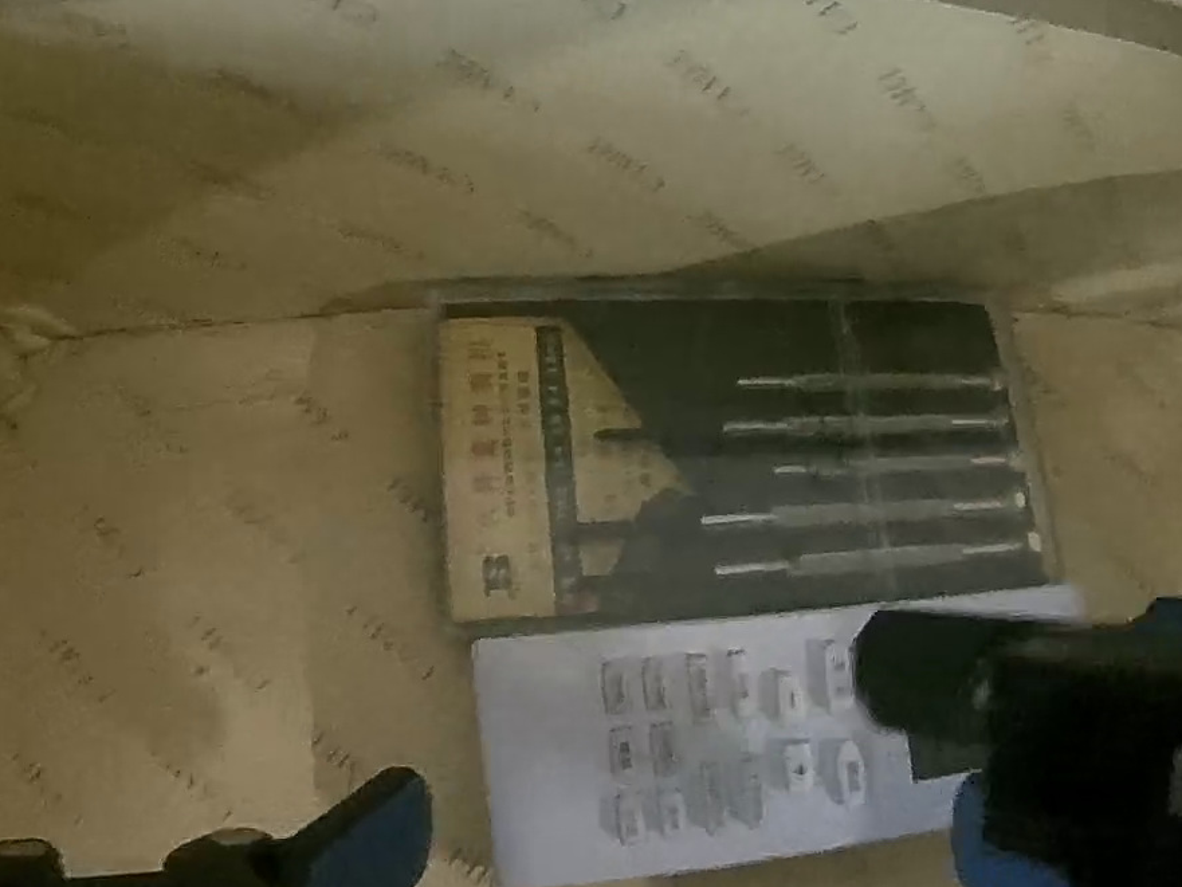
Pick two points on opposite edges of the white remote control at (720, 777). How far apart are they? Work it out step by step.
Real size ≈ 4.2 cm
Edge pixels: (704, 620), (730, 864)
Size in pixels = √((730 − 704)² + (864 − 620)²) = 245 px
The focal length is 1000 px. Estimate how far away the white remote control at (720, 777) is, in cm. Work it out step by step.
Depth = focal length × real size / size in pixels = 1000 × 4.2 / 245 = 17.1 cm
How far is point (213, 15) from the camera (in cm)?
10.2
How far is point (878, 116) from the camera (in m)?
0.148
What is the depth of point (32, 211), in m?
0.133
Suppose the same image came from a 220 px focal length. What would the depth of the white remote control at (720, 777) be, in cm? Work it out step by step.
Depth = focal length × real size / size in pixels = 220 × 4.2 / 245 = 3.8 cm
